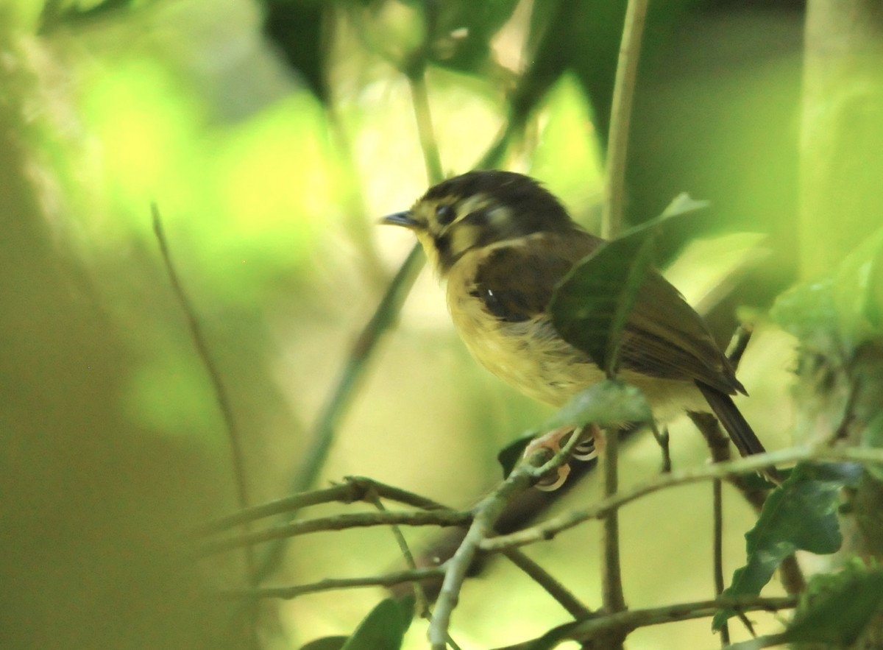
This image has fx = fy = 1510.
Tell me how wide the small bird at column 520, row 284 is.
To fit around the small bird at column 520, row 284, the fingers should spread 3.8cm.
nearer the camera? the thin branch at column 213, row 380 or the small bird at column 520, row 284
Between the thin branch at column 213, row 380 and the small bird at column 520, row 284, the one that comes first in depth is the thin branch.
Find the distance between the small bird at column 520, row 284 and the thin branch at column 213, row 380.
The straight-line distance between the small bird at column 520, row 284 and the thin branch at column 213, row 380 is 9.6cm.
